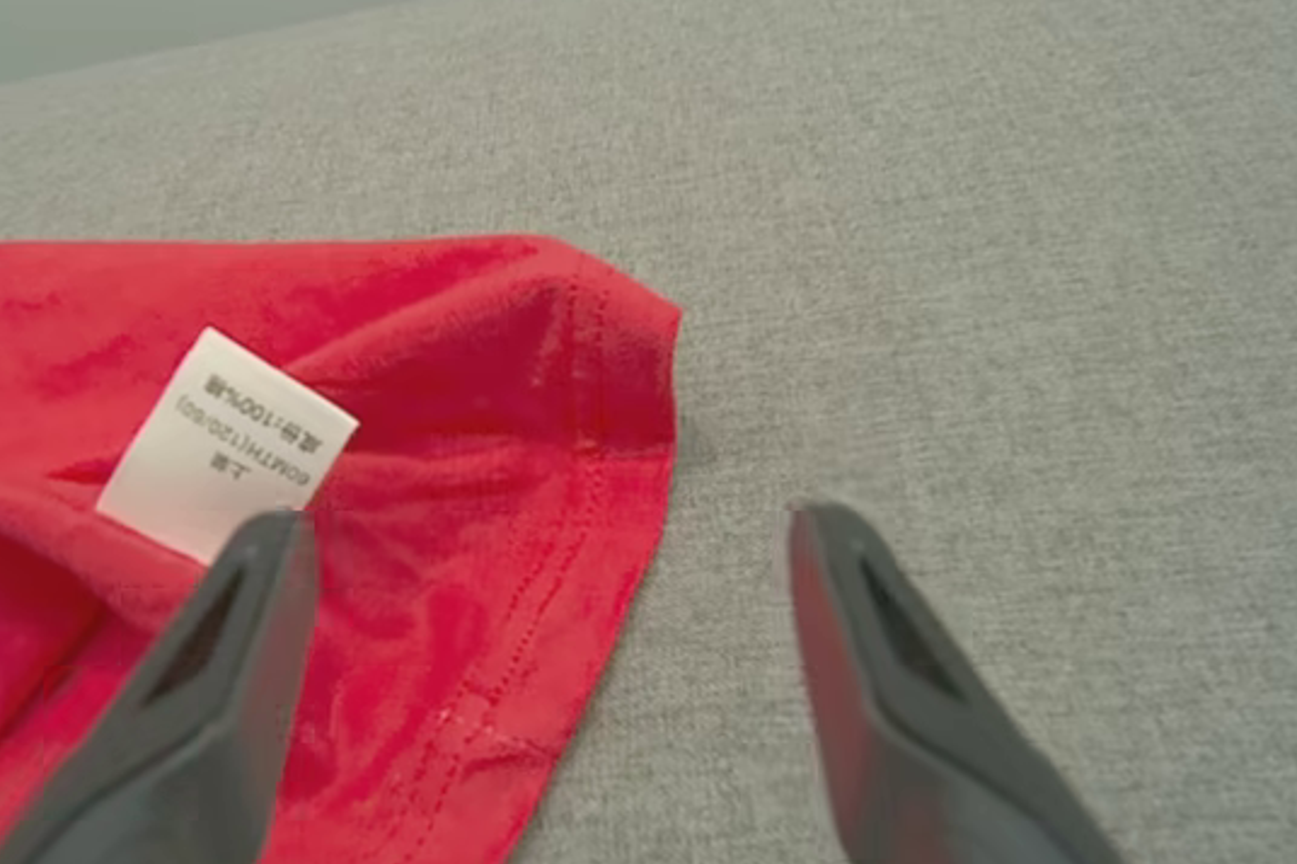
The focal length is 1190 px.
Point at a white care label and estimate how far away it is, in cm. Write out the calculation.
Location: (233, 448)
Opposite edges: (171, 549), (282, 372)
Size in the image = sqrt((282 - 171)^2 + (549 - 372)^2) = 209 px
Real size: about 3.0 cm
Depth = focal length * real size / size in the image = 1190 * 3.0 / 209 = 17.1 cm
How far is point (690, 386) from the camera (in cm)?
21.3
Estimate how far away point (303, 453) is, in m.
0.17
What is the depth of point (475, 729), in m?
0.17
